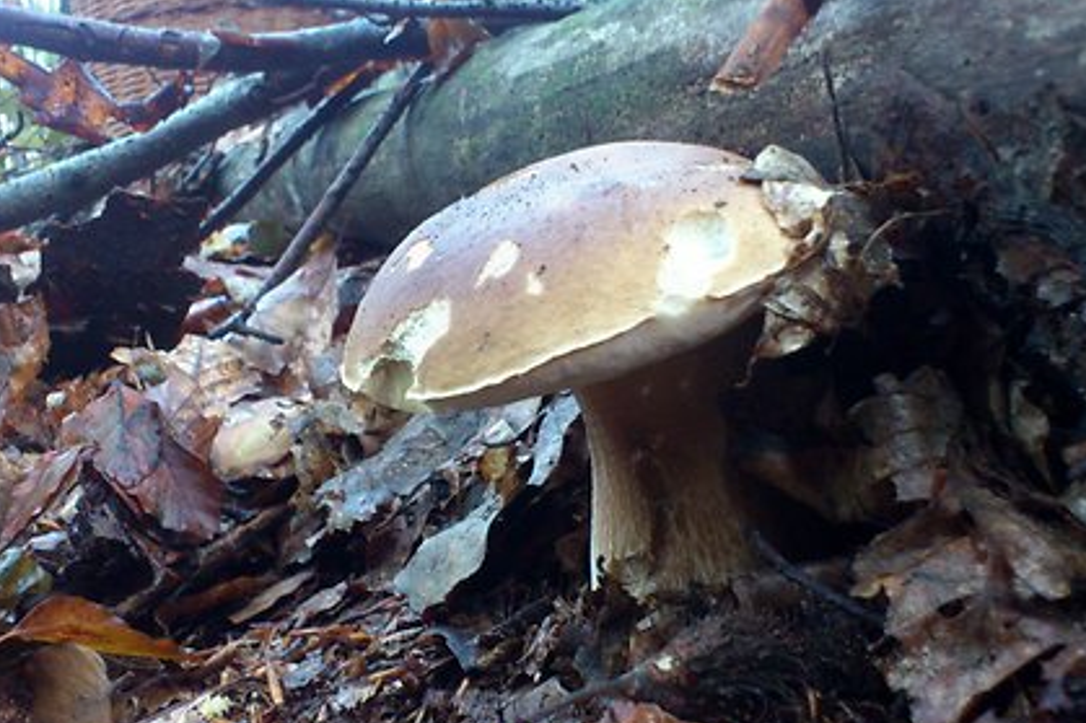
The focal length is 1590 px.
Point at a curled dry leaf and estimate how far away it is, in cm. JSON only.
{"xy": [89, 631], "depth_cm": 54.0}
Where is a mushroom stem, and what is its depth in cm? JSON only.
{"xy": [667, 472], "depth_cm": 51.0}
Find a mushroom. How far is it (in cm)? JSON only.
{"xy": [607, 330], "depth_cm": 43.2}
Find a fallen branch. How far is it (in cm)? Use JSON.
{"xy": [79, 174], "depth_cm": 86.3}
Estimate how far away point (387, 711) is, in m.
0.517
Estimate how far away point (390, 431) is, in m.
0.677
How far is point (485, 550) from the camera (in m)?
0.566
